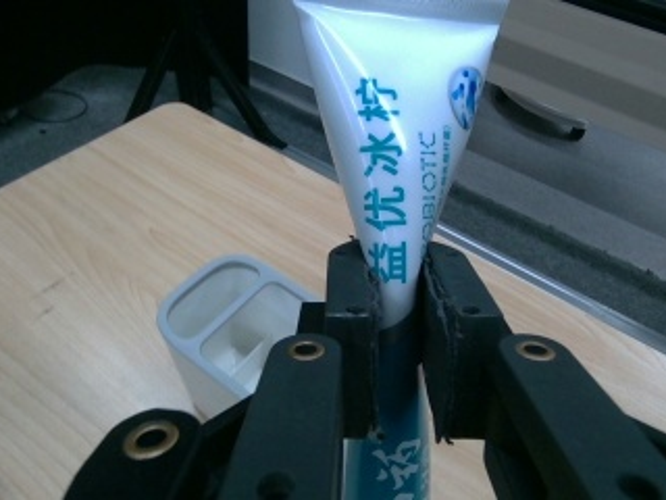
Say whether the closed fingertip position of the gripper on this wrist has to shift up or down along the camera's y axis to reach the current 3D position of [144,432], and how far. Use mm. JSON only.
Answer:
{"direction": "down", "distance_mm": 17}

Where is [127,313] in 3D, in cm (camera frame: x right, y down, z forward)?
(-17.9, 5.6, 40.3)

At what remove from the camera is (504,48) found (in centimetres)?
124.4

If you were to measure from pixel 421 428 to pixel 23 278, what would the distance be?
438mm

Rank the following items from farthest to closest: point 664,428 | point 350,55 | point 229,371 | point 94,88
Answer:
point 94,88 → point 664,428 → point 229,371 → point 350,55

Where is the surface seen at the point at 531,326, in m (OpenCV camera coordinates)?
(0.192, 0.073, 0.427)

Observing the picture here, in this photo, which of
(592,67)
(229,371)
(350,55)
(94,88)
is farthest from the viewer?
(94,88)

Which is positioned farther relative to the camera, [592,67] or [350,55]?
[592,67]

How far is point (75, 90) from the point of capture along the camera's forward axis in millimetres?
1660

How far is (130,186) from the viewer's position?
1.664 feet

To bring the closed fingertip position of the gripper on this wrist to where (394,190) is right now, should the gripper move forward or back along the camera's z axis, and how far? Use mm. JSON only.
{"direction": "back", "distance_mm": 26}

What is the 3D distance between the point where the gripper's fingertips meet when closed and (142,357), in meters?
0.325

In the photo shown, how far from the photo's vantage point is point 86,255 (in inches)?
17.34

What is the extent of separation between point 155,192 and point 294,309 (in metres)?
0.282

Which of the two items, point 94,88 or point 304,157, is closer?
point 304,157

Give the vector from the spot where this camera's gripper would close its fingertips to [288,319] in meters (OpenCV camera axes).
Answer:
(-0.044, 0.041, 0.199)

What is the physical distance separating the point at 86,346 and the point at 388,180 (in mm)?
375

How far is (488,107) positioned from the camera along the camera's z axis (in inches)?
72.09

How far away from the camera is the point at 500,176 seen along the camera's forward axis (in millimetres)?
1541

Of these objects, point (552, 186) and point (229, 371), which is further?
point (552, 186)

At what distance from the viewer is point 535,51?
1197mm

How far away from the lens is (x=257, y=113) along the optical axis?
5.005 ft

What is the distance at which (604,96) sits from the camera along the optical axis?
1.161 m

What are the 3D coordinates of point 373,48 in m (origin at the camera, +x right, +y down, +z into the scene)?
(0.007, -0.036, 0.081)

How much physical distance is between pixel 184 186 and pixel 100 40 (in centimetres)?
134.7

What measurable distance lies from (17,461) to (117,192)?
0.274 meters

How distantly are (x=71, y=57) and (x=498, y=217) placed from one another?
4.852 ft
